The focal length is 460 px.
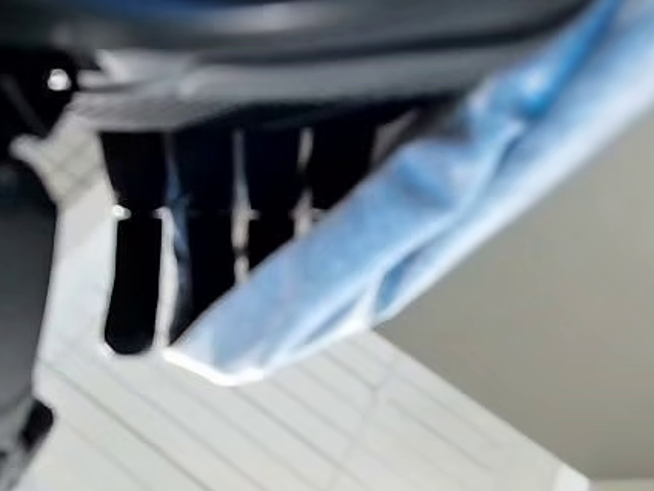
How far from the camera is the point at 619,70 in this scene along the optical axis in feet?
0.242

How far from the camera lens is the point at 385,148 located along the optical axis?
88 millimetres

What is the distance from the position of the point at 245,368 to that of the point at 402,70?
0.062 meters

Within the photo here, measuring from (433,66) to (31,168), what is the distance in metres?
0.056

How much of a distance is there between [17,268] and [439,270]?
2.92 inches

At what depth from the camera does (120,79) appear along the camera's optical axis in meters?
0.061

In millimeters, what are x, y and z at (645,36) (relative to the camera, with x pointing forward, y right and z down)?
(71, 44, -29)

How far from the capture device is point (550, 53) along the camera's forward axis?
0.232 feet

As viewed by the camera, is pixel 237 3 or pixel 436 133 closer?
pixel 237 3

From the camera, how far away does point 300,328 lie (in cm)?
8.8

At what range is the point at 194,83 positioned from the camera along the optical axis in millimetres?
63

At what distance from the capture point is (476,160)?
3.20 inches

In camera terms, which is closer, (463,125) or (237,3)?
(237,3)

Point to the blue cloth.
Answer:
[463,190]

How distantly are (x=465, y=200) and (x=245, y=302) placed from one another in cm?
4.5

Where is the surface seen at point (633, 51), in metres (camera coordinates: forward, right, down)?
(0.072, 0.043, -0.028)

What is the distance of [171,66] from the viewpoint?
0.059m

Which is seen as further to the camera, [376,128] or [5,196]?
[376,128]
